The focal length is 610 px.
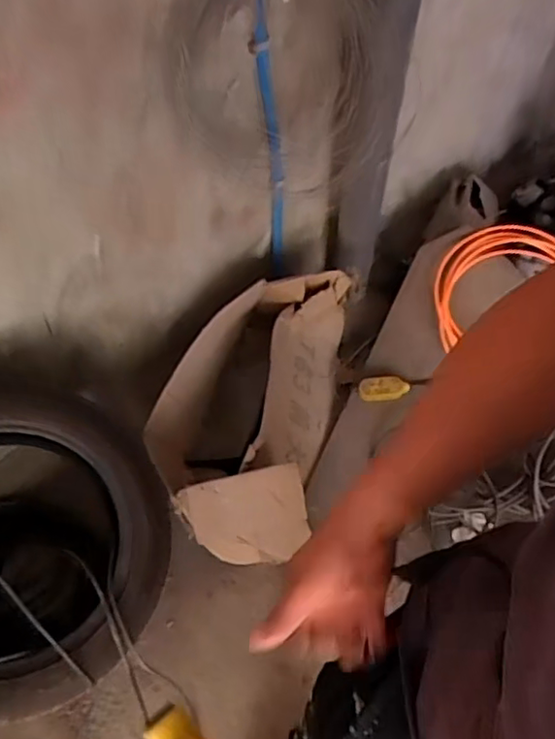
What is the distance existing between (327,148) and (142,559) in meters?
0.891

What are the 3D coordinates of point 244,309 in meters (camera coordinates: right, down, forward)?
(-0.080, -0.139, 1.449)

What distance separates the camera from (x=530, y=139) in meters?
2.148

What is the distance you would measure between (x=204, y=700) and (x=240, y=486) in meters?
0.456

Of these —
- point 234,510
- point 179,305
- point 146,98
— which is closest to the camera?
point 146,98

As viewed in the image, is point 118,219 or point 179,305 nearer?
point 118,219

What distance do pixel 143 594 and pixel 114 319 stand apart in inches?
25.02

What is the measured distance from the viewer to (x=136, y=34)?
3.663 ft

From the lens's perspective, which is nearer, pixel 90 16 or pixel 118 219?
pixel 90 16

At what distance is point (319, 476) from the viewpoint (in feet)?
5.246

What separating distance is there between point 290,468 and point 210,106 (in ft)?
2.514

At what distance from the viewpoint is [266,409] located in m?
1.457

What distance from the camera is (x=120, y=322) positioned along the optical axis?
1448mm

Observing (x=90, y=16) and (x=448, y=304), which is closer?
(x=90, y=16)

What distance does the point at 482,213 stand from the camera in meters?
1.860

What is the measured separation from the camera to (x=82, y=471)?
138.0cm

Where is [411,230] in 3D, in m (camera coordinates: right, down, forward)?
(0.387, -0.398, 1.808)

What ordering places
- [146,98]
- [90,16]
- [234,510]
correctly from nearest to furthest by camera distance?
[90,16] < [146,98] < [234,510]

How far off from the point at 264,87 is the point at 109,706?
1.327 metres

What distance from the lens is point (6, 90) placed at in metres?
1.034

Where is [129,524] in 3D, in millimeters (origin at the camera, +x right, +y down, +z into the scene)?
(-298, 312, 1200)

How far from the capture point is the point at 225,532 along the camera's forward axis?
130.9 cm

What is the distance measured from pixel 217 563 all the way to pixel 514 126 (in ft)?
5.545
